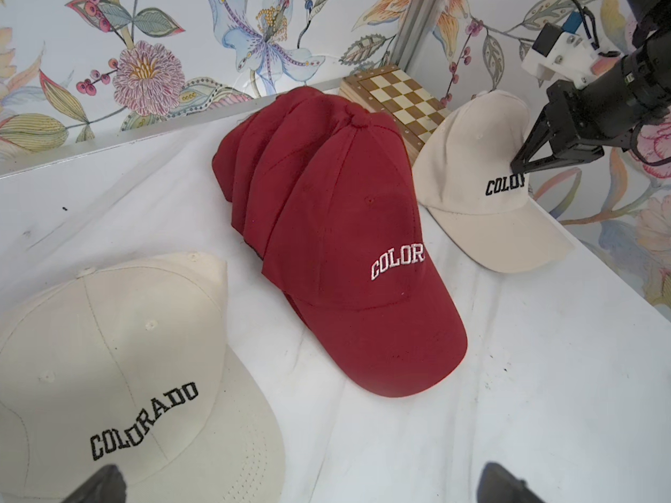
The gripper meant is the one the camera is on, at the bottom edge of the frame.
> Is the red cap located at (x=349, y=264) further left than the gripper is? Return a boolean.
False
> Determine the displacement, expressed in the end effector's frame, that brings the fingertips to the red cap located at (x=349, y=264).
Right: 3.9cm / down: 3.8cm / forward: 21.6cm
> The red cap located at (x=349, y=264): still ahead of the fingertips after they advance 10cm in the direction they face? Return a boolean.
True
